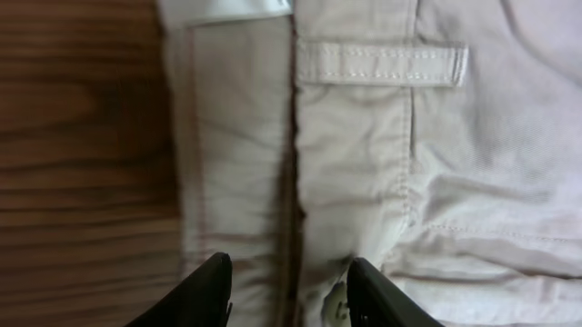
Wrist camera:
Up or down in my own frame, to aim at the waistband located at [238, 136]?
To line up on the waistband located at [238, 136], the camera view shows the gripper should go up.
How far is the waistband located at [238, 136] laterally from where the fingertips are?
The side-to-side move that centers the gripper on the waistband located at [238, 136] is 1.9 cm left.
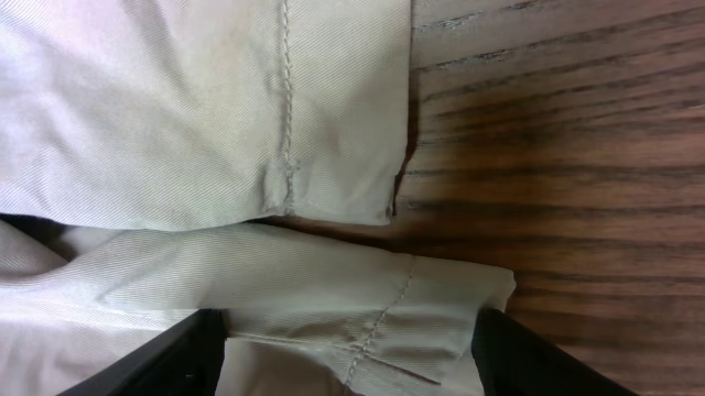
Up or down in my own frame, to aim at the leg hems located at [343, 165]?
To line up on the leg hems located at [343, 165], the camera view shows the gripper should go up.
